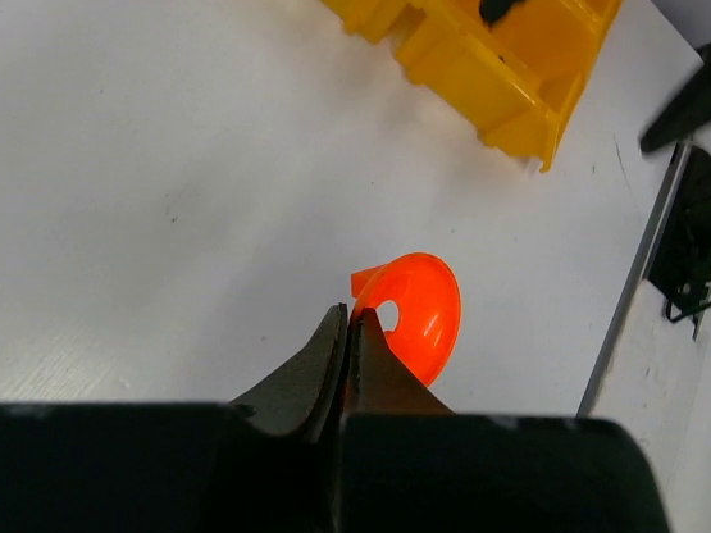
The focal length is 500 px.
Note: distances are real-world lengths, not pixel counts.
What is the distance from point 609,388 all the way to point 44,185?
0.49 metres

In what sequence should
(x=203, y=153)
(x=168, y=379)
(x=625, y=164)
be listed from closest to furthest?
1. (x=168, y=379)
2. (x=203, y=153)
3. (x=625, y=164)

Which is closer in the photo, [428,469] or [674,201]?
[428,469]

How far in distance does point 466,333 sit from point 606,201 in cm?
22.8

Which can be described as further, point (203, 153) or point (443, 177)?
point (443, 177)

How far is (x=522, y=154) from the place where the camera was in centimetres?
45.1

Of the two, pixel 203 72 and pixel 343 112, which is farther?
pixel 343 112

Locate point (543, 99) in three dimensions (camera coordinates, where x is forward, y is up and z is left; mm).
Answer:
(476, 163, -183)

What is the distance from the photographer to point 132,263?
331mm

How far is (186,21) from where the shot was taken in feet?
1.21

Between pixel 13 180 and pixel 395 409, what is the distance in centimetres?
32.9

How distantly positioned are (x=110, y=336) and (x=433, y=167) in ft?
0.92

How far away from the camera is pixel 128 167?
0.34 m

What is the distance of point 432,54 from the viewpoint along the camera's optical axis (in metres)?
0.40

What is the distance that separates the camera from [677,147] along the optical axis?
57.3 centimetres

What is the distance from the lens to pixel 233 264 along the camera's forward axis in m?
0.36

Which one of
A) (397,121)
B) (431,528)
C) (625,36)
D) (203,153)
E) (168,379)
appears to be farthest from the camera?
(625,36)

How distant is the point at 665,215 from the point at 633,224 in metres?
0.05

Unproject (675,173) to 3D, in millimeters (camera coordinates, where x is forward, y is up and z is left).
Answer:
(556, 107, -368)

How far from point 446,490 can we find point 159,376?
32.9 centimetres

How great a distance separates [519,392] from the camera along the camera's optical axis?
433 millimetres

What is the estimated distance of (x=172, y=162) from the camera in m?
0.35

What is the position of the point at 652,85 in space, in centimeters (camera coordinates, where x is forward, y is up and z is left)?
(57.1, 21.5, -35.2)
